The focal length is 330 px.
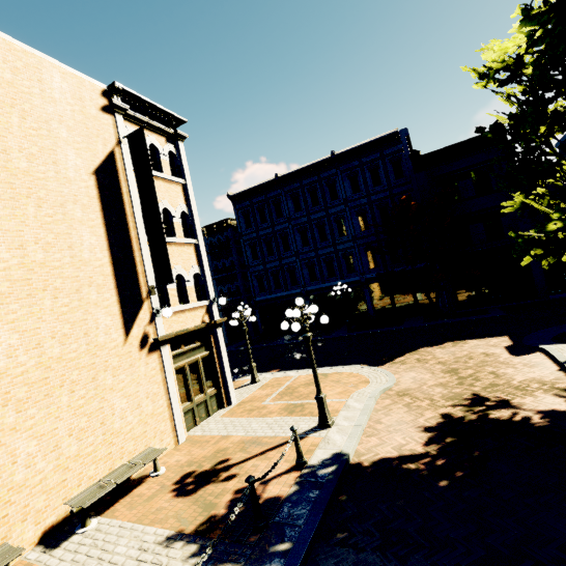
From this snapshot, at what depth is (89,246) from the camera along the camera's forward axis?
893cm

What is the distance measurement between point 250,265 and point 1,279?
77.3 feet

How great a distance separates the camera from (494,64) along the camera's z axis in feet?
33.8

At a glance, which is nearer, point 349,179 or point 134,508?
point 134,508

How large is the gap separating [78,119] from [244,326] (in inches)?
405

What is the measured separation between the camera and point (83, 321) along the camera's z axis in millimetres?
8392

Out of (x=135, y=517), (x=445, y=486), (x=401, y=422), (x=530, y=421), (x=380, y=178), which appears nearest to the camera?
(x=445, y=486)

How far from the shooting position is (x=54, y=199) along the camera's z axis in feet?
27.2

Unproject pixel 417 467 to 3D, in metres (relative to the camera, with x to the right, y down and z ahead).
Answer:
(2.77, 3.80, 7.14)

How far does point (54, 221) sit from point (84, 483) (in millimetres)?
6418

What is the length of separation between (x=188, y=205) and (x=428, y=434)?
11.2 m

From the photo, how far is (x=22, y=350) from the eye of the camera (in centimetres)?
704

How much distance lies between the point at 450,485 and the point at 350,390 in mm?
5867

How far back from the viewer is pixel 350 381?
44.0ft

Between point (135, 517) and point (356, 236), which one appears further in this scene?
point (356, 236)

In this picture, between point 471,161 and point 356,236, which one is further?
point 356,236

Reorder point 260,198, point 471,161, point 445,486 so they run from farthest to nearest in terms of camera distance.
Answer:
point 260,198
point 471,161
point 445,486

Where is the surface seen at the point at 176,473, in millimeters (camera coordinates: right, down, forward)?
(-2768, 4906, 8612)

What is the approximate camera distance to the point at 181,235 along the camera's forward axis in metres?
12.6

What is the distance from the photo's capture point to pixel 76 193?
8862 mm

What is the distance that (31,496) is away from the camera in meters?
6.74

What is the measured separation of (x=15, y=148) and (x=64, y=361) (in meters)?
5.28

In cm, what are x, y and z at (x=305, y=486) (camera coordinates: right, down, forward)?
(44, 415, 695)
